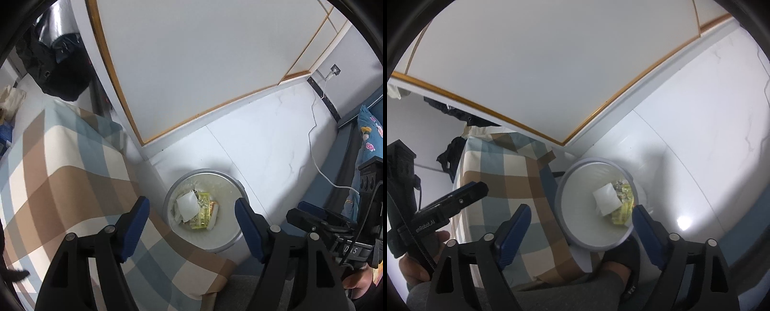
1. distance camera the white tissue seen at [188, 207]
0.465 meters.
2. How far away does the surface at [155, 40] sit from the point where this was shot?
0.162 meters.
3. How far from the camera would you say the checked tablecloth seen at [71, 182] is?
0.115 meters.
